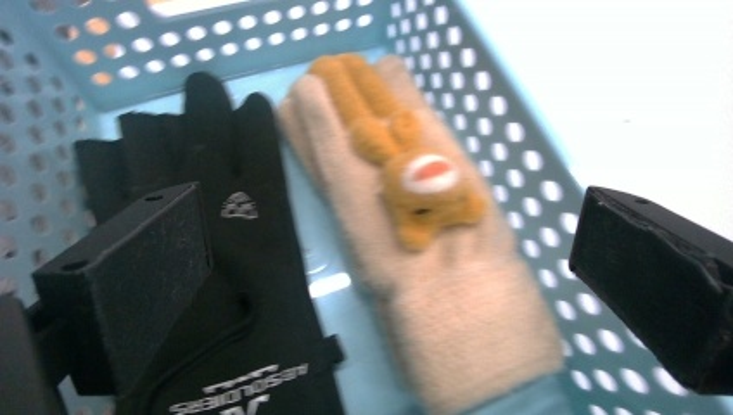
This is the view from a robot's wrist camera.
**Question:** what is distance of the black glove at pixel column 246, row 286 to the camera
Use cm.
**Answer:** 16.0

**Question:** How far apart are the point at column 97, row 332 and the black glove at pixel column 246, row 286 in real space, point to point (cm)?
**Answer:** 10.3

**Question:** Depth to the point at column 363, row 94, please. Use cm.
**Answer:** 20.7

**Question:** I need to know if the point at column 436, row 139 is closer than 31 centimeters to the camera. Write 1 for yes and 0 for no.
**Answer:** 1

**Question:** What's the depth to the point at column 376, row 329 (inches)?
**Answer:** 7.4

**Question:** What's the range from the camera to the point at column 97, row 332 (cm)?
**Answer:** 5.8

